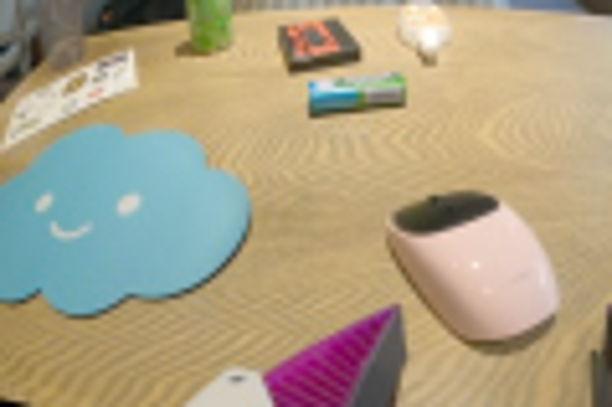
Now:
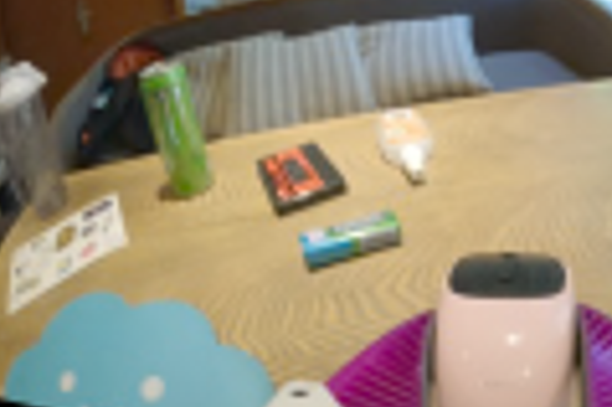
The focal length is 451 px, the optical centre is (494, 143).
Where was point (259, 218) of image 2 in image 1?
[271, 73]
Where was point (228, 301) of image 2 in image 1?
[226, 134]
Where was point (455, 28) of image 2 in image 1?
out of view
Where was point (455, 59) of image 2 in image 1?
out of view
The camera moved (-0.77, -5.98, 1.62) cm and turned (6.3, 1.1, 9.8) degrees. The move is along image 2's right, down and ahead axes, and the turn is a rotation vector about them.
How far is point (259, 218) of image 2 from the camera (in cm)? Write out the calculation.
Match in image 1: (271, 73)
Lens distortion: too large to triangulate
Estimated depth ~ 39.4 cm
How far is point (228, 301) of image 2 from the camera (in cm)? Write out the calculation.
Match in image 1: (226, 134)
Lens distortion: too large to triangulate
Estimated depth ~ 29.3 cm
